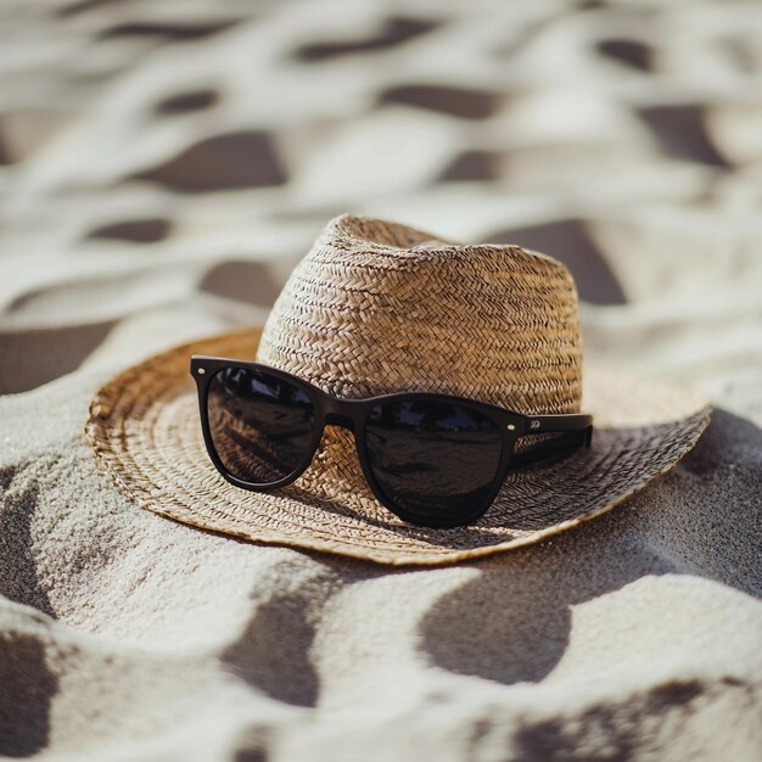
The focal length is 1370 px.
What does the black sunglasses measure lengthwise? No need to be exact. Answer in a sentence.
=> It measures roughly 174 mm.
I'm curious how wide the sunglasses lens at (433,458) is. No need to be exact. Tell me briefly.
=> 53 mm wide.
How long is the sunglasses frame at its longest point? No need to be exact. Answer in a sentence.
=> I'd put the sunglasses frame at 174 mm.
